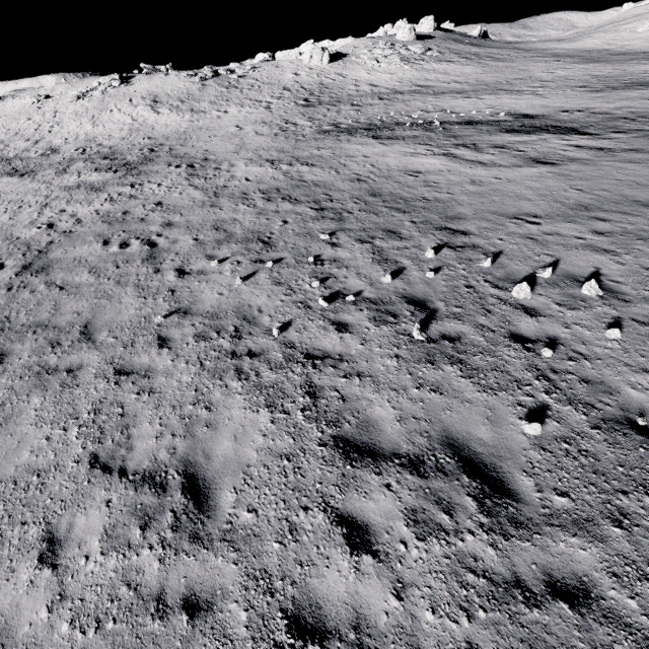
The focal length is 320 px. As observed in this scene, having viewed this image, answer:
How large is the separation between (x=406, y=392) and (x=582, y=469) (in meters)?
2.57

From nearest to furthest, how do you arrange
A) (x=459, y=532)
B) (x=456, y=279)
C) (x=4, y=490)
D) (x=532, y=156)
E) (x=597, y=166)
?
(x=459, y=532) → (x=4, y=490) → (x=456, y=279) → (x=597, y=166) → (x=532, y=156)

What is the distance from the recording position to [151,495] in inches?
189

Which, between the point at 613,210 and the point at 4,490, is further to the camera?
the point at 613,210

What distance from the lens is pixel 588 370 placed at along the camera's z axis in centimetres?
569

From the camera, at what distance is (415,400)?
5.60m

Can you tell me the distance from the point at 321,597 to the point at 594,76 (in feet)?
158

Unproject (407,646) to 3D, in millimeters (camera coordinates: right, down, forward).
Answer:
(840, 3273, 3299)

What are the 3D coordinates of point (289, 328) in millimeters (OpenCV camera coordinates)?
(-807, 82, 7484)

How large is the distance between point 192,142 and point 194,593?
31096mm

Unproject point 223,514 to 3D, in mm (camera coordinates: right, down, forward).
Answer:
(-1394, 2628, 4484)

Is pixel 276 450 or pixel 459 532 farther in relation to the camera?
pixel 276 450

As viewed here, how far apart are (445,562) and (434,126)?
26.8m

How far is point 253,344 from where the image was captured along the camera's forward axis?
7.18 meters

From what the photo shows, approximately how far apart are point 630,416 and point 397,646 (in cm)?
466

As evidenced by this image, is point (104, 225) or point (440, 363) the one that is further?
point (104, 225)

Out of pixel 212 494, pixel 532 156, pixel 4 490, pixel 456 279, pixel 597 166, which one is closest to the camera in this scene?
pixel 212 494

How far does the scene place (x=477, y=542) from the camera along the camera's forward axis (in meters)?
3.92

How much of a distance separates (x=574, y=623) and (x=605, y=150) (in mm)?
19366

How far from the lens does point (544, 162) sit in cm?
1471

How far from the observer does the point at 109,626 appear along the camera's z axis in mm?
3689

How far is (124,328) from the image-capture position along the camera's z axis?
26.9 feet

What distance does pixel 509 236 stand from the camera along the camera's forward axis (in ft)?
32.0
